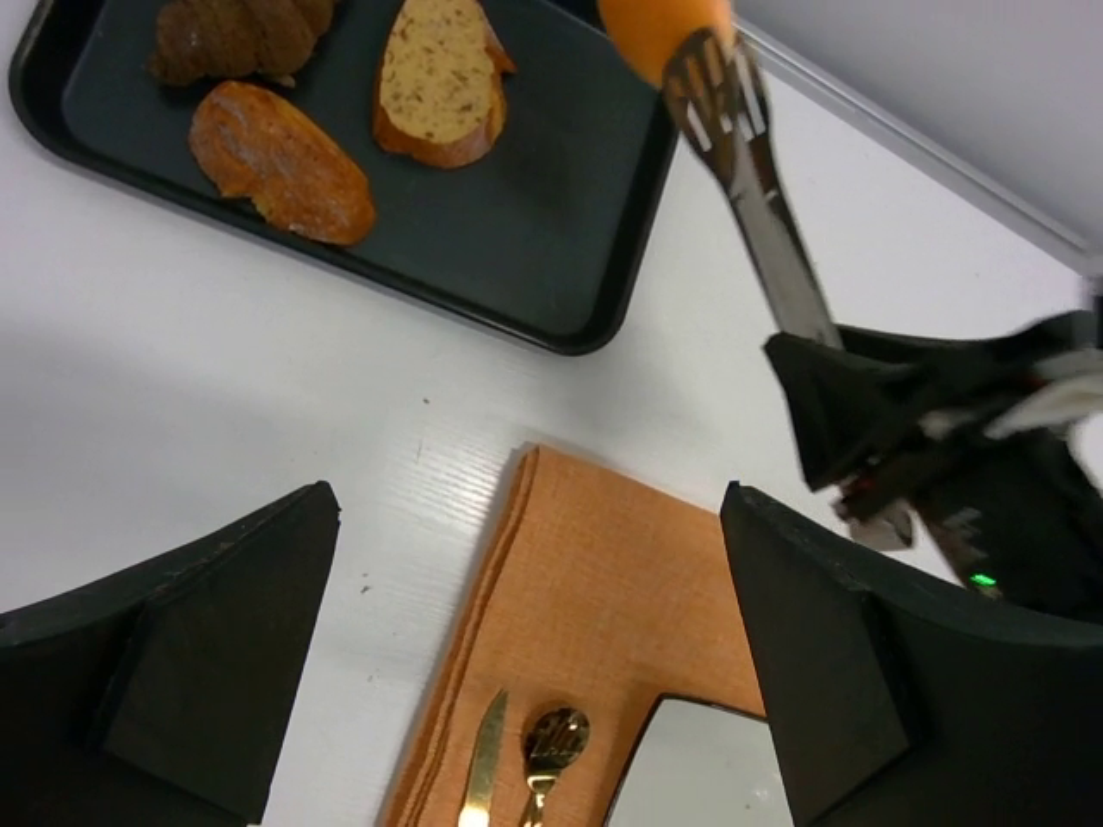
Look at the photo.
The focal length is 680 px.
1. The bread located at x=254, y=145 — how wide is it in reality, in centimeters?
About 5.7cm.
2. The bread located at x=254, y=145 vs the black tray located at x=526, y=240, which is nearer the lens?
The bread.
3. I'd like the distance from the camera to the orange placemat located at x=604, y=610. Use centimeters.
About 42.6cm.
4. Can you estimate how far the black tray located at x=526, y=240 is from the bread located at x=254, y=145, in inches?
About 6.5in.
